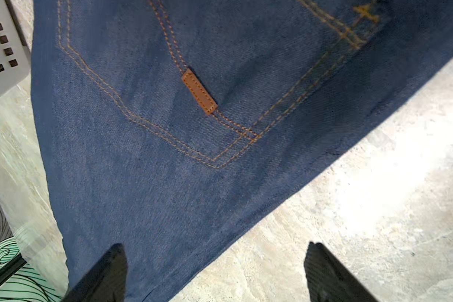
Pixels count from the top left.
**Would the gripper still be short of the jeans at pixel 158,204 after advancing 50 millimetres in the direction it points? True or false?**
True

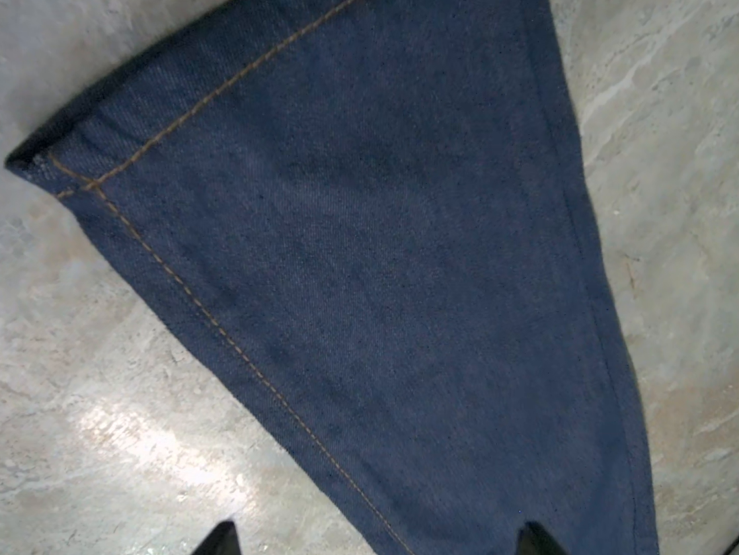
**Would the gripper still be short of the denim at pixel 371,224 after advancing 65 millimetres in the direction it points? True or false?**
True

